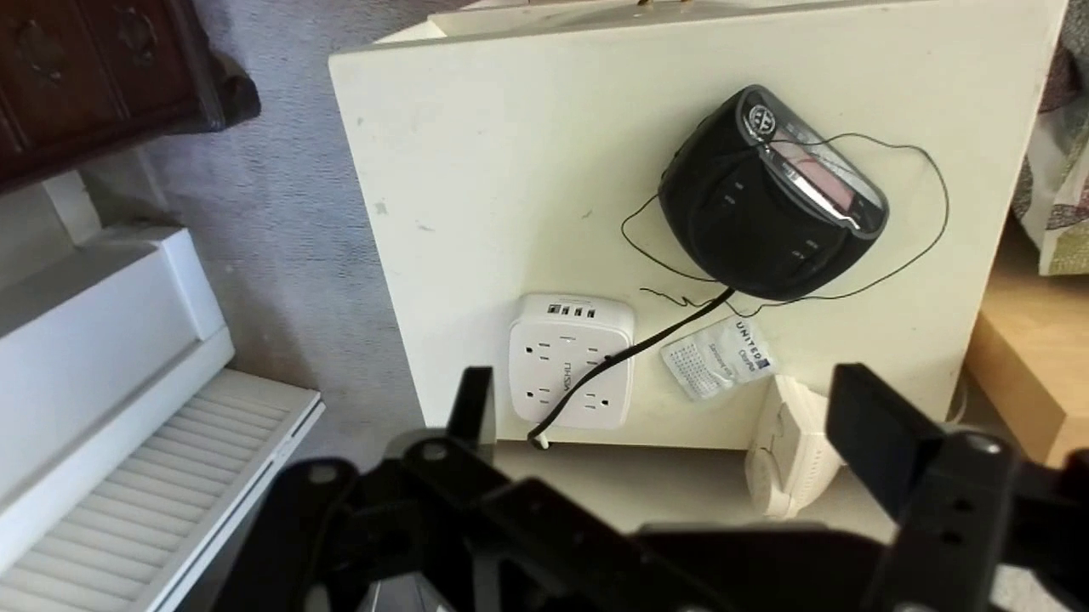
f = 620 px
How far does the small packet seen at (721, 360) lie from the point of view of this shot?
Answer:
20.1 in
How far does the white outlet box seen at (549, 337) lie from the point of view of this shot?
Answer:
19.0 in
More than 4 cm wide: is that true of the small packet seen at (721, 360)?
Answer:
Yes
